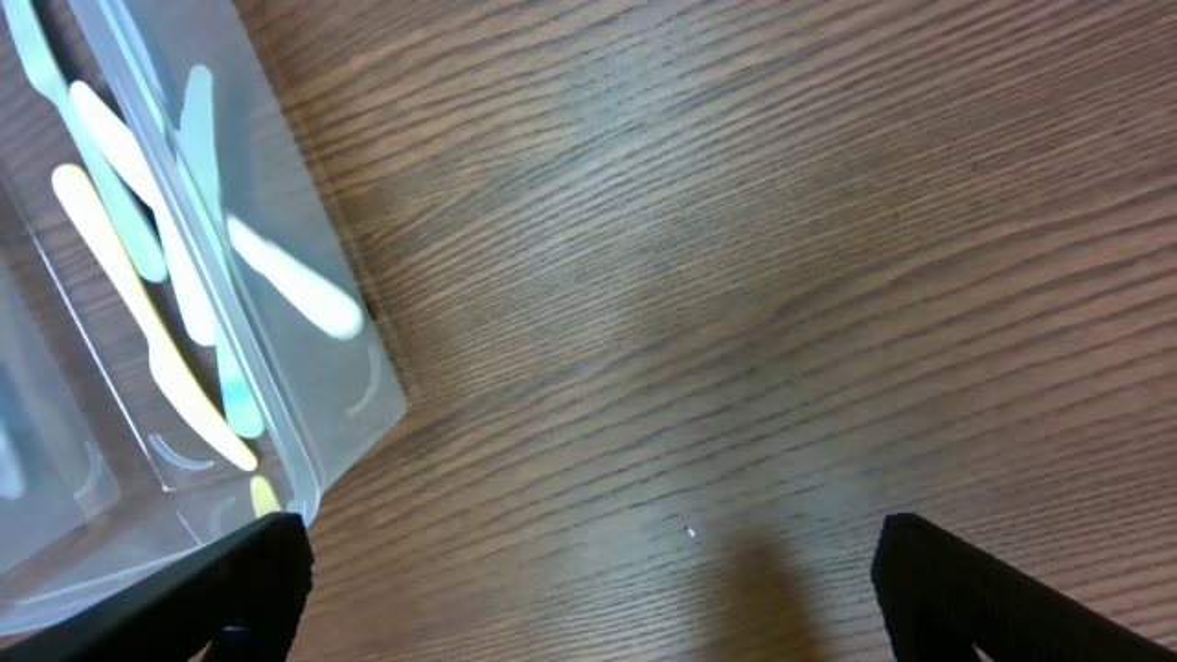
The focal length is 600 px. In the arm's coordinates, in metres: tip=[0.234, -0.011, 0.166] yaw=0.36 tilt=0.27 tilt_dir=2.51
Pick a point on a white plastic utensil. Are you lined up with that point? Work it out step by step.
White plastic utensil: at (186, 396)
Spot straight below the gripper: (644, 326)
Offset right in the image: about -0.231 m
Offset up in the image: about -0.042 m
Image right, in the arm's axes = (cos(yaw), sin(yaw)) = (cos(0.36), sin(0.36)) = (0.936, 0.352)
Image up, in the arm's axes = (-sin(yaw), cos(yaw)) = (-0.352, 0.936)
Move = offset right * image right + offset up * image up = -0.231 * (0.936, 0.352) + (-0.042) * (-0.352, 0.936) = (-0.201, -0.121) m
Target = tip + move = (0.234, -0.011) + (-0.201, -0.121) = (0.033, -0.132) m
Length of the move = sqrt((-0.201)^2 + (-0.121)^2) = 0.235 m
Lined up (within 0.02 m)? 0.235 >= 0.02, so no
